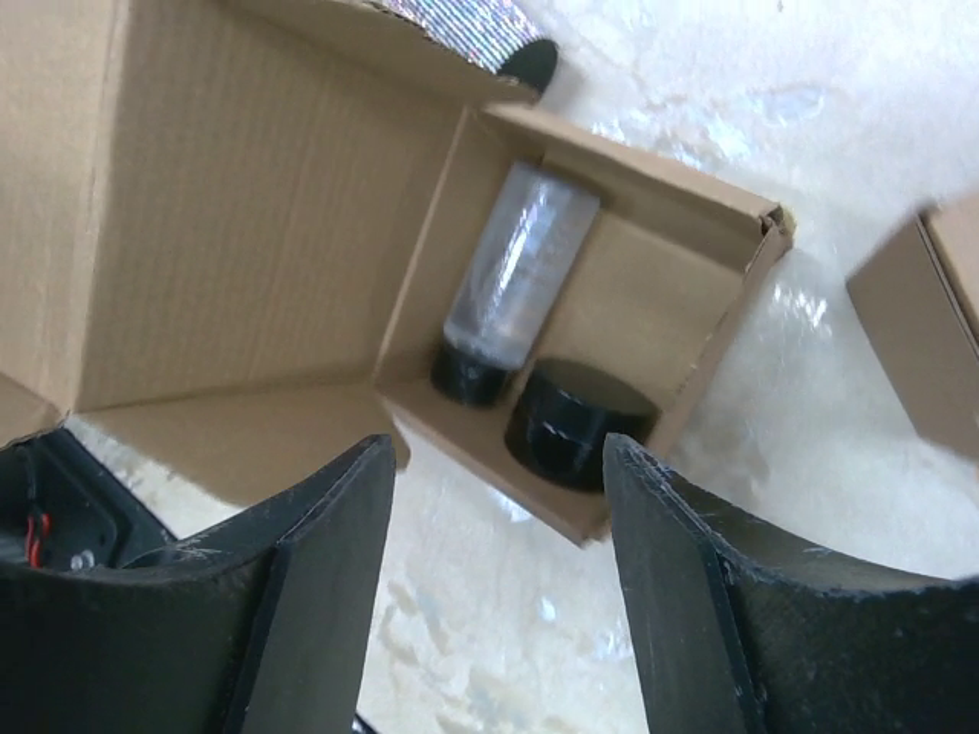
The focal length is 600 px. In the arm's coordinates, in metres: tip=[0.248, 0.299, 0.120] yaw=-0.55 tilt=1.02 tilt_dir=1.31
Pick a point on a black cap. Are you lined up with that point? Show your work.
Black cap: at (572, 404)
Spot straight below the gripper: (572, 441)
Error right in the image ≈ 0.000 m
Error up in the image ≈ 0.013 m
Image right, in the arm's axes = (cos(yaw), sin(yaw)) = (cos(-0.55), sin(-0.55)) = (0.853, -0.523)
Image up, in the arm's axes = (-sin(yaw), cos(yaw)) = (0.523, 0.853)
Move = error right × image right + error up × image up = 0.000 × (0.853, -0.523) + 0.013 × (0.523, 0.853) = (0.007, 0.011) m
Goal = tip + move = (0.248, 0.299) + (0.007, 0.011) = (0.255, 0.310) m
Length of the move = √(0.007² + 0.011²) = 0.013 m
Lined up (within 0.02 m)? 0.013 < 0.02, so yes
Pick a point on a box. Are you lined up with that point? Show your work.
Box: at (250, 187)
Spot straight below the gripper: (572, 441)
Error right in the image ≈ -0.061 m
Error up in the image ≈ 0.068 m
Image right, in the arm's axes = (cos(yaw), sin(yaw)) = (cos(-0.55), sin(-0.55)) = (0.853, -0.523)
Image up, in the arm's axes = (-sin(yaw), cos(yaw)) = (0.523, 0.853)
Move = error right × image right + error up × image up = -0.061 × (0.853, -0.523) + 0.068 × (0.523, 0.853) = (-0.016, 0.090) m
Goal = tip + move = (0.248, 0.299) + (-0.016, 0.090) = (0.232, 0.389) m
Length of the move = √((-0.016)² + 0.090²) = 0.091 m
Lined up (within 0.02 m)? 0.091 ≥ 0.02, so no
